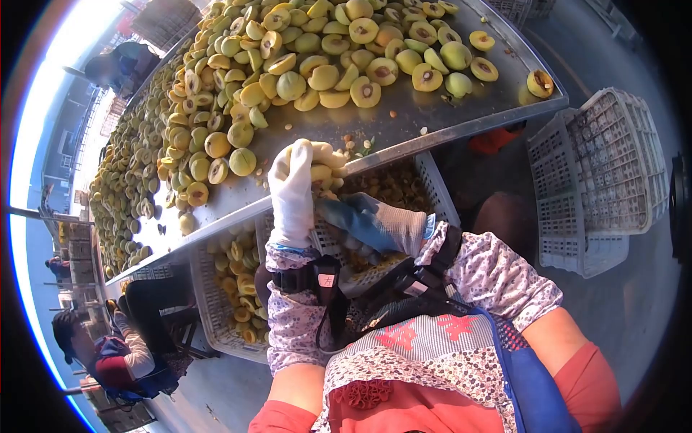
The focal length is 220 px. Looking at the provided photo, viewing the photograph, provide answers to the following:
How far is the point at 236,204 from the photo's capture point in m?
0.442

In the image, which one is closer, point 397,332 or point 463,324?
point 463,324

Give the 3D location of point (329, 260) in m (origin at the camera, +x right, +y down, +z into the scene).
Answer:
(-0.026, 0.070, 0.289)

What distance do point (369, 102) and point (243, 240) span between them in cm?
52.5

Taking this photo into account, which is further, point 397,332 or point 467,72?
point 467,72

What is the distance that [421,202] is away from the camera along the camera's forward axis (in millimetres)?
633

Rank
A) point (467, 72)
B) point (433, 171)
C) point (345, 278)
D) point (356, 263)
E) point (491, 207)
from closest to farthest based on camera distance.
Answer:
point (491, 207) < point (467, 72) < point (433, 171) < point (345, 278) < point (356, 263)

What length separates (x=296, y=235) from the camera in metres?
0.280

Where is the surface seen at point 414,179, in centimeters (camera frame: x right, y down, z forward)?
(19.4, -8.5, 64.0)

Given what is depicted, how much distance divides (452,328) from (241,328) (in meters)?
0.690

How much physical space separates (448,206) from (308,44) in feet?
1.534

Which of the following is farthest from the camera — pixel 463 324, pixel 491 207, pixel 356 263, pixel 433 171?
pixel 356 263

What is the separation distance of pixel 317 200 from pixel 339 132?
0.180 m

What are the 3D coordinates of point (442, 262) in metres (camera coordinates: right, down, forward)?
(0.113, 0.066, 0.247)

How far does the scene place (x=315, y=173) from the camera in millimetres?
282

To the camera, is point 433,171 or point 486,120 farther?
point 433,171

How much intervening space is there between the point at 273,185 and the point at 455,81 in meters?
0.366

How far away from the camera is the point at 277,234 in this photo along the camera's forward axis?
282 millimetres

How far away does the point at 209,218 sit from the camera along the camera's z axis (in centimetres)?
46.3

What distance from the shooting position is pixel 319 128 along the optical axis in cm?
41.4

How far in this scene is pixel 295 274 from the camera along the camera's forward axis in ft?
0.928

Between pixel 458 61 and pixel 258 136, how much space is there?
44.9 centimetres

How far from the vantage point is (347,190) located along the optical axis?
68.1 cm
